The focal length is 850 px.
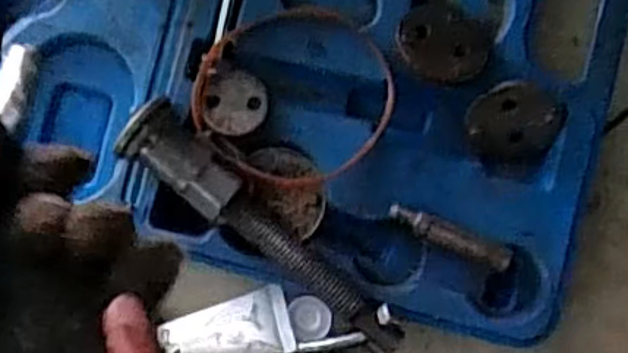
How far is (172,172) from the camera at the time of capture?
0.362 metres

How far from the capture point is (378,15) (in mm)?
386

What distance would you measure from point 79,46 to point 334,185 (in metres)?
0.140

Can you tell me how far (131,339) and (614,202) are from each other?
25.5 centimetres

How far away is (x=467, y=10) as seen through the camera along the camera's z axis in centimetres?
39.1

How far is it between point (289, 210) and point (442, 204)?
7.0 cm

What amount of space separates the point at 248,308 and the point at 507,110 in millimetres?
148

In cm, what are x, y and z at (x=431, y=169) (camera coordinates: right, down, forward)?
(5.2, -0.3, 38.6)

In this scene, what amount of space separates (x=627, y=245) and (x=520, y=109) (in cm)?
8.2

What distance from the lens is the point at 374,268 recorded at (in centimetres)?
39.7

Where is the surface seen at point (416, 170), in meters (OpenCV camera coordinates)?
(0.046, -0.003, 0.386)

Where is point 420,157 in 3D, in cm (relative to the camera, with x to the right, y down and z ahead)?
(4.8, -0.9, 38.7)

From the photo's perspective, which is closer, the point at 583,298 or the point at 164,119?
the point at 164,119

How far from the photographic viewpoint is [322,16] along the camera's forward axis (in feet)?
1.265

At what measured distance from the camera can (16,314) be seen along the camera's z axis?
27.0 cm

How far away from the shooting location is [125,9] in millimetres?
393

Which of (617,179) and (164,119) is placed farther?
(617,179)

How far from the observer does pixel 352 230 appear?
1.308ft

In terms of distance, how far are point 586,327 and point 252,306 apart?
0.154 meters

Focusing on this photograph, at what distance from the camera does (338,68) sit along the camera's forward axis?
384 mm
